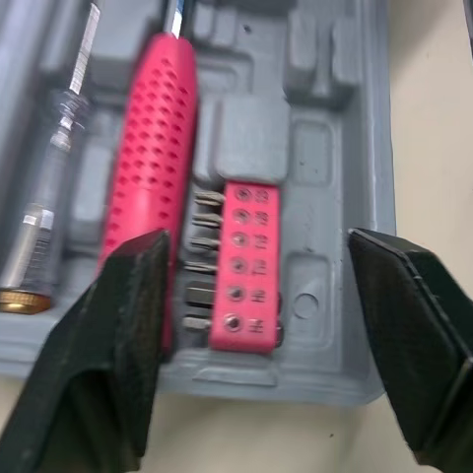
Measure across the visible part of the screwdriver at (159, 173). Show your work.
Actual size ~ 2.2 cm
Endpoints: (115, 169), (189, 177)
Size in the image = sqrt((189 - 115)**2 + (177 - 169)**2) = 74 px
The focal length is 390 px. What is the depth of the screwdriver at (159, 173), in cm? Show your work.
Distance = focal length * actual size / size in the image = 390 * 2.2 / 74 = 11.6 cm
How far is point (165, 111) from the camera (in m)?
0.120
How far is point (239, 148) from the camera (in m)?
0.117
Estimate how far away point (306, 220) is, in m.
0.125
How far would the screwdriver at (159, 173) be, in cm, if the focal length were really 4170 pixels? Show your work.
Distance = focal length * actual size / size in the image = 4170 * 2.2 / 74 = 124.0 cm
